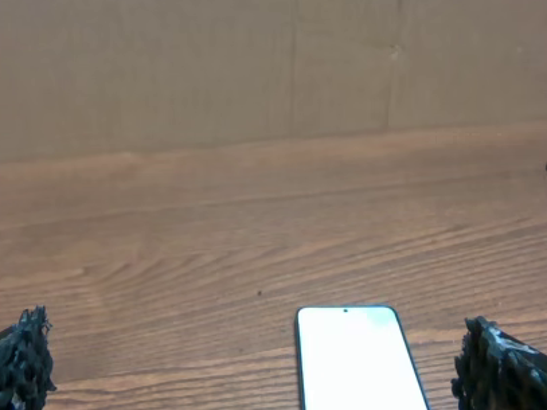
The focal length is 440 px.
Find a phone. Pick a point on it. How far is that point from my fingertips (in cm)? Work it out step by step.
Where the fingertips would meet: at (256, 345), depth ≈ 9.5 cm
Phone: at (362, 391), depth ≈ 27.1 cm
Ahead = object depth - fingertip depth = 27.1 - 9.5 = 17.6 cm
Right of the fingertips ≈ 6.4 cm
Down from the fingertips ≈ 9.2 cm
Distance = √(ahead² + right² + down²) = √(17.6² + 6.4² + 9.2²) = 20.9 cm
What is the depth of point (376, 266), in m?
0.39
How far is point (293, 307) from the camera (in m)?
0.34
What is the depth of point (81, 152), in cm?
60.1
